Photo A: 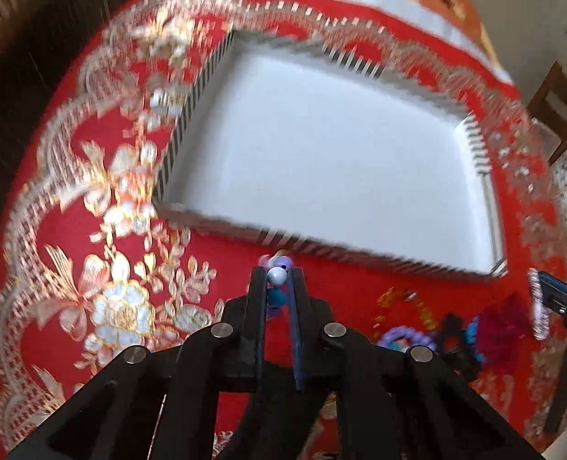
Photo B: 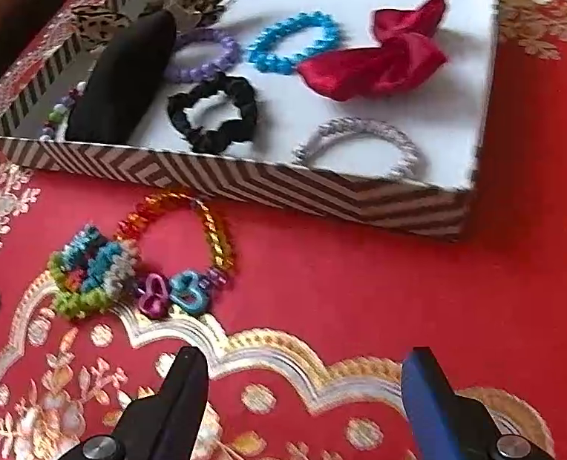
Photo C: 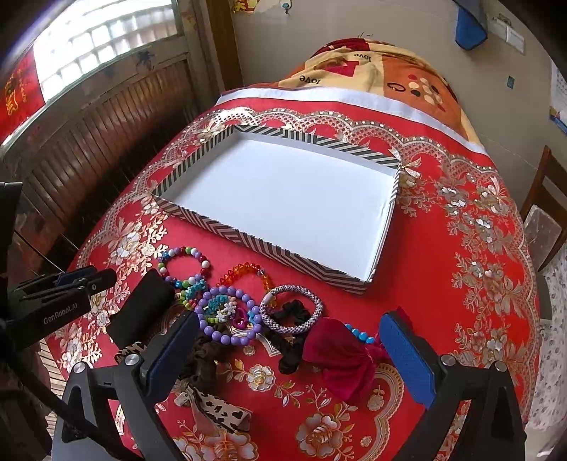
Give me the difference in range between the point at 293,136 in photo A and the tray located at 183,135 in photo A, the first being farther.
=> 48 millimeters farther.
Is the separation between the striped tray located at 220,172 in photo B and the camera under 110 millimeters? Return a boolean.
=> false
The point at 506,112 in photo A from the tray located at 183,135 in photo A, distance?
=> I'd say 565 millimeters.
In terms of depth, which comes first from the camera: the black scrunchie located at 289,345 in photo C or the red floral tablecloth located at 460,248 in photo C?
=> The black scrunchie, I think.
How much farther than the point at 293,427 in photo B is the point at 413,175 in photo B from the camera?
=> 43 millimeters farther.
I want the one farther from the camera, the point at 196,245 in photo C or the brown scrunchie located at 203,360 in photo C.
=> The point at 196,245 in photo C, it's more distant.
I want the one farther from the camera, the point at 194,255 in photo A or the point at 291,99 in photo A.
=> The more distant is the point at 291,99 in photo A.
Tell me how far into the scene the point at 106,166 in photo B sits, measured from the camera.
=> About 249 millimeters.
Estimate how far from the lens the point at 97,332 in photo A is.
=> Roughly 167 millimeters.
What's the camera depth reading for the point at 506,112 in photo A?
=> I'd estimate 384 millimeters.
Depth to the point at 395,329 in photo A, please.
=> The point at 395,329 in photo A sits about 208 millimeters away.
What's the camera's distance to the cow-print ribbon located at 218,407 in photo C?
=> It's about 146 millimeters away.
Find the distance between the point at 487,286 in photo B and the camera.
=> I'd estimate 172 millimeters.
